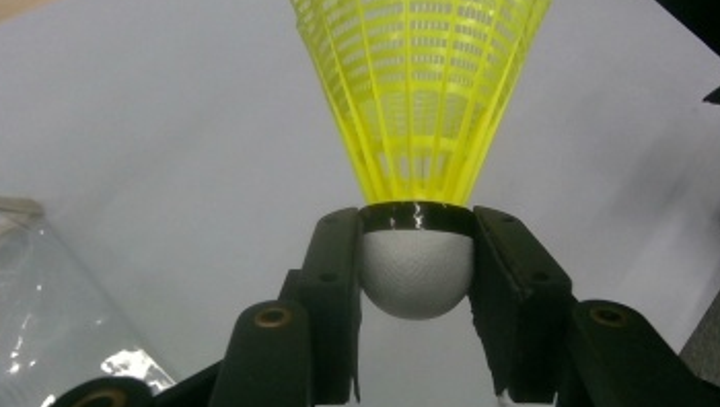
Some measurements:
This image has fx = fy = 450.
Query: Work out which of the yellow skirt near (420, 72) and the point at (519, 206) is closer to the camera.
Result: The yellow skirt near (420, 72) is closer.
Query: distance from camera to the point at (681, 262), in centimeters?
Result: About 35 cm.
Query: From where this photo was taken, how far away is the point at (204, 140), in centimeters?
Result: The point at (204, 140) sits about 32 cm away.
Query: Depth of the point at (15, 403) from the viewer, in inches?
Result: Somewhere near 9 in.
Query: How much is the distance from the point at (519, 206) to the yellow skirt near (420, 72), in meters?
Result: ~0.27 m
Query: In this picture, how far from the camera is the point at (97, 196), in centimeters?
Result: That's 29 cm.
